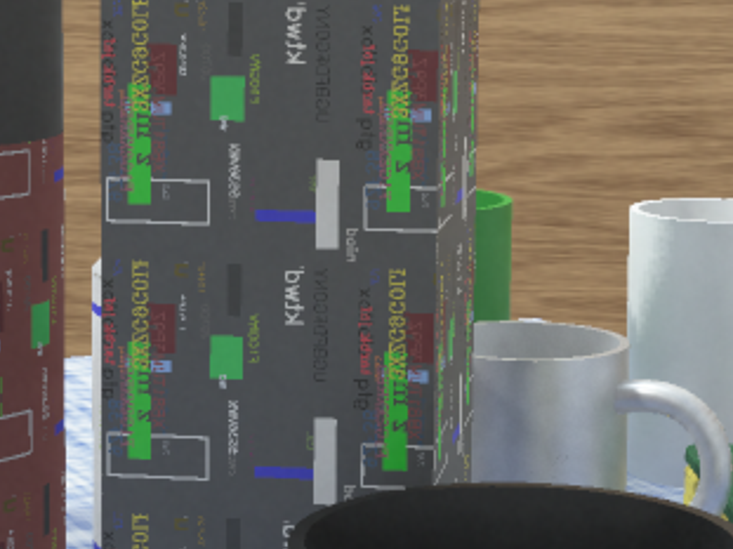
What distance is point (340, 519) from the camera at?
Answer: 0.446 meters
What distance is point (107, 142) from the camera at?
Answer: 0.465 meters
What distance is point (177, 206) from the camera at?
Answer: 0.465 meters
What distance is point (276, 491) from the camera at?
Answer: 0.472 meters
